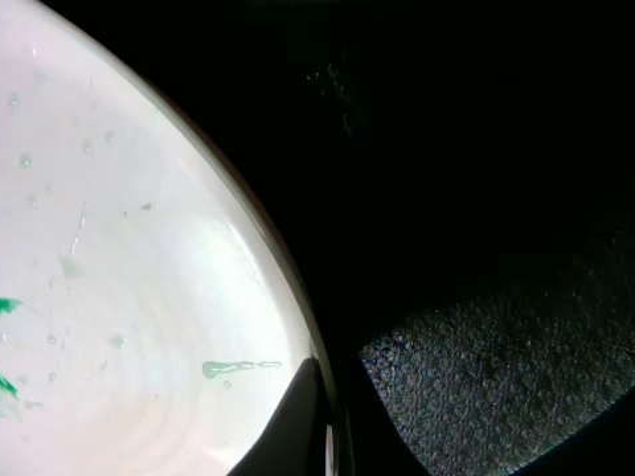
Let me know whether the point at (x=151, y=298) is farther from the camera than 20 centimetres.
(a) Yes (b) No
b
How far is the point at (x=525, y=304) from where the picture was taken?
(a) 29.7 centimetres (b) 9.4 centimetres (c) 20.2 centimetres (d) 13.8 centimetres
b
How far away from the viewer does the point at (x=277, y=378) sit?
(a) 28.6 centimetres (b) 17.2 centimetres (c) 6.2 centimetres (d) 10.3 centimetres
d
Taking depth into account, what's the distance between the point at (x=277, y=378) and the point at (x=535, y=401)?
(a) 6.2 centimetres (b) 3.7 centimetres
a
